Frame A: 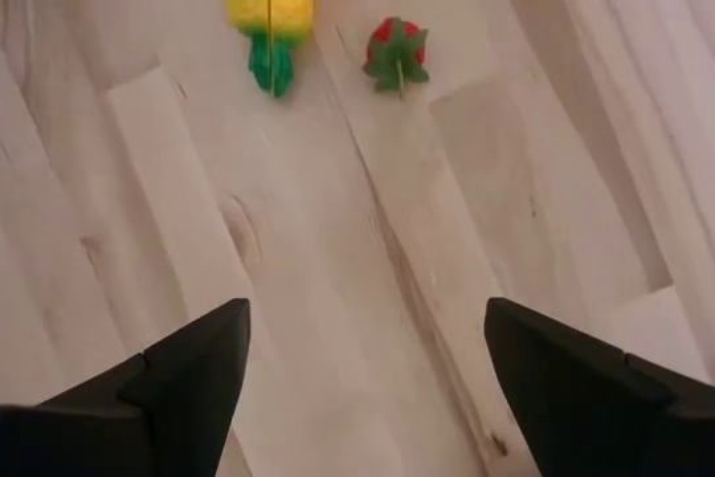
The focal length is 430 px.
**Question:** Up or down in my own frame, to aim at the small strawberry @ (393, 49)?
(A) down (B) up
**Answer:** (B) up

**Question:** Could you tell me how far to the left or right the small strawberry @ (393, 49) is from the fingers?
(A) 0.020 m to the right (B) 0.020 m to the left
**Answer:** (A) 0.020 m to the right

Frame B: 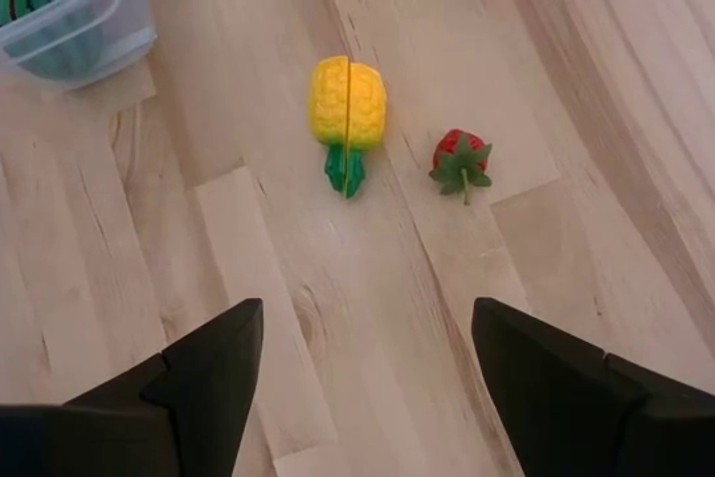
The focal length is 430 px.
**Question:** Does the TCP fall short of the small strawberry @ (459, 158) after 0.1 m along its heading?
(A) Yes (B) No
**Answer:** (A) Yes

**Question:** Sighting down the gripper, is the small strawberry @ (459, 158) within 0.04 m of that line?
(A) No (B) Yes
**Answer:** (A) No

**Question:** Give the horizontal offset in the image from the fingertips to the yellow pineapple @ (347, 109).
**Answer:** 0.004 m to the left

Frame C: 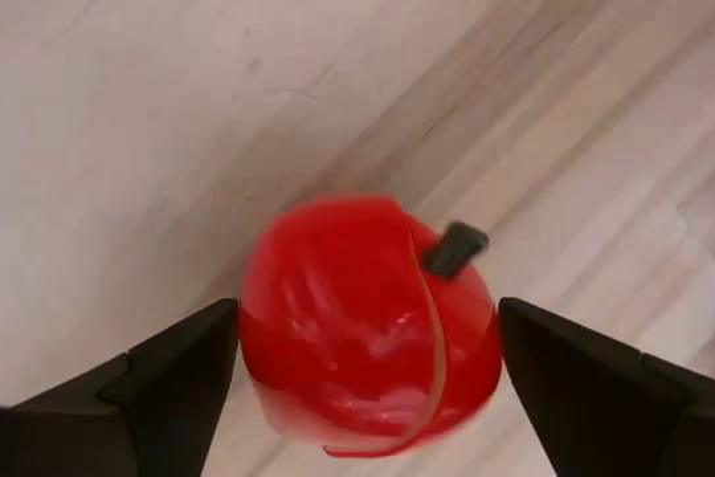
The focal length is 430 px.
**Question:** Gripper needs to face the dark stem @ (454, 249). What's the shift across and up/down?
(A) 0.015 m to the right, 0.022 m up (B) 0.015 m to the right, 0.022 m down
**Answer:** (A) 0.015 m to the right, 0.022 m up

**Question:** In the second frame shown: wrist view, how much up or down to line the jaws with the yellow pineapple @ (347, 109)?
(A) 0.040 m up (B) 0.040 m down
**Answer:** (A) 0.040 m up

